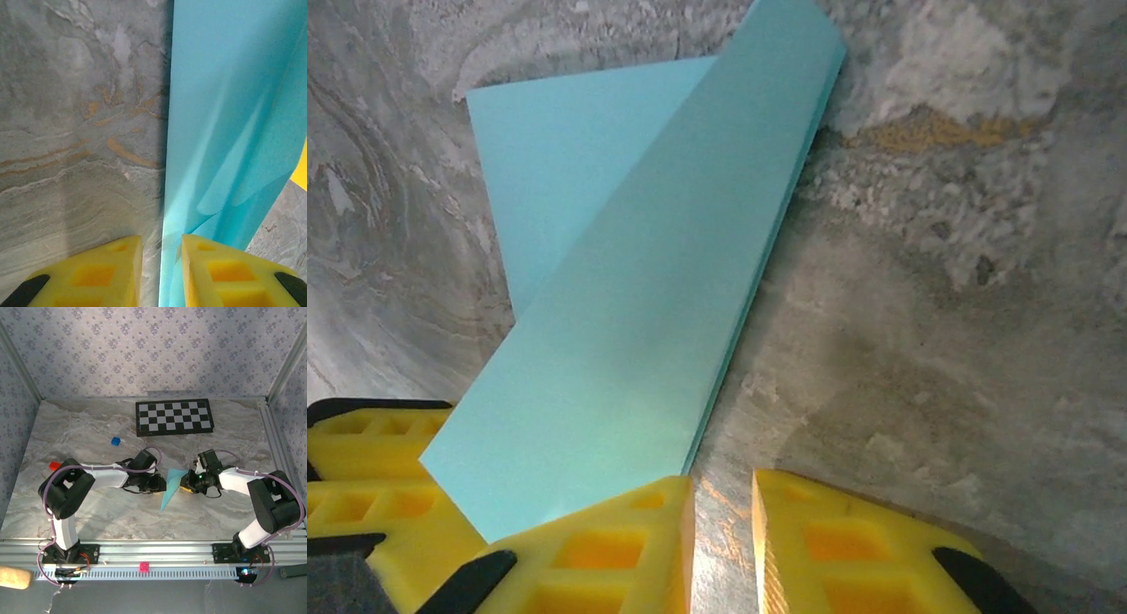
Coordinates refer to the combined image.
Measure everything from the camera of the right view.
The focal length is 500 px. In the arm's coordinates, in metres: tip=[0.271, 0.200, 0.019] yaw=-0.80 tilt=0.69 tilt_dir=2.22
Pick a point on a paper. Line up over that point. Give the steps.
Paper: pixel (640, 256)
Where the gripper would land: (742, 480)
Gap right in the picture ≈ -0.017 m
Gap up in the picture ≈ 0.044 m
Picture right, in the arm's axes = (cos(yaw), sin(yaw)) = (cos(-0.80), sin(-0.80)) = (0.697, -0.717)
Picture up, in the arm's axes = (-sin(yaw), cos(yaw)) = (0.717, 0.697)
Move = gap right · picture right + gap up · picture up = -0.017 · (0.697, -0.717) + 0.044 · (0.717, 0.697) = (0.020, 0.043) m
New position = tip + move = (0.271, 0.200) + (0.020, 0.043) = (0.291, 0.243) m
Distance to move = √(0.020² + 0.043²) = 0.047 m
Lined up before moving (within 0.02 m)? 0.047 ≥ 0.02, so no
